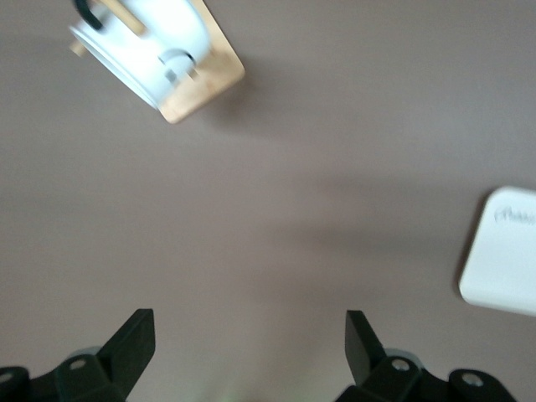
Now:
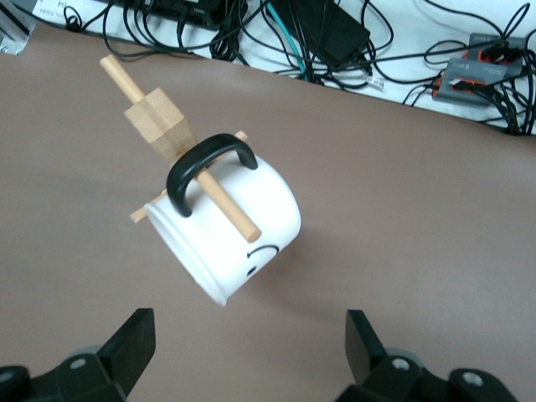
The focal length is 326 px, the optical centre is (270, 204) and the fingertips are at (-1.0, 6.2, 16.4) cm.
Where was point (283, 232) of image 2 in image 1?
[190, 39]
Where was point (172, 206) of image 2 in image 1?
[88, 24]
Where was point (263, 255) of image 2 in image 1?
[179, 62]
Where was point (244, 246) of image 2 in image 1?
[141, 45]
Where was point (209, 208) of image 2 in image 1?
[116, 21]
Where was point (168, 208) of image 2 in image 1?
[87, 28]
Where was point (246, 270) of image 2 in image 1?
[163, 74]
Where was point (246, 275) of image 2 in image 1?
[169, 81]
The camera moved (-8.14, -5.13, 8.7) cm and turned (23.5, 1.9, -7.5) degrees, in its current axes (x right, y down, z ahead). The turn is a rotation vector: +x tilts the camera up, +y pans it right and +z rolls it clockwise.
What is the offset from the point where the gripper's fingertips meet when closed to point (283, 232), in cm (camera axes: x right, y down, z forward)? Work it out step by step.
In image 1: (190, 39)
Lens distortion: small
With the camera's turn undone = (190, 39) rotated by (-23.5, -1.9, 7.5) degrees = (200, 176)
Disparity in x = 200 − 283 = -83 px
Pixels from centre = 200 − 270 = -70 px
Depth = (focal length × move right − pixels from centre × move ahead) ÷ disparity = (326 × (-8.14) − (-70) × 8.7) ÷ (-83) = (-2653.64 − (-609)) ÷ (-83) = -2044.64 ÷ (-83) = 24.6 cm
Right of the camera = (x − centre x) × depth ÷ focal length = (283 − 270) × 24.6 ÷ 326 = 1.0 cm
Down from the camera = (y − centre y) × depth ÷ focal length = (232 − 204) × 24.6 ÷ 326 = 2.1 cm
From the fingertips = (right, down, depth) − fingertips = (1.0, 2.1, 24.6) − (-1.0, 6.2, 16.4) = (2.0, -4.1, 8.2) cm
Between the fingers? no
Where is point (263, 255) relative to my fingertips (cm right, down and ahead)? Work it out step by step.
In image 1: (179, 62)
Lens distortion: small
With the camera's turn undone = (179, 62) rotated by (-23.5, -1.9, 7.5) degrees = (185, 193)
Disparity in x = 185 − 263 = -78 px
Pixels from centre = 185 − 270 = -85 px
Depth = (focal length × move right − pixels from centre × move ahead) ÷ disparity = (326 × (-8.14) − (-85) × 8.7) ÷ (-78) = (-2653.64 − (-739.5)) ÷ (-78) = -1914.14 ÷ (-78) = 24.5 cm
Right of the camera = (x − centre x) × depth ÷ focal length = (263 − 270) × 24.5 ÷ 326 = -0.5 cm
Down from the camera = (y − centre y) × depth ÷ focal length = (255 − 204) × 24.5 ÷ 326 = 3.8 cm
From the fingertips = (right, down, depth) − fingertips = (-0.5, 3.8, 24.5) − (-1.0, 6.2, 16.4) = (0.5, -2.4, 8.1) cm
Between the fingers? no
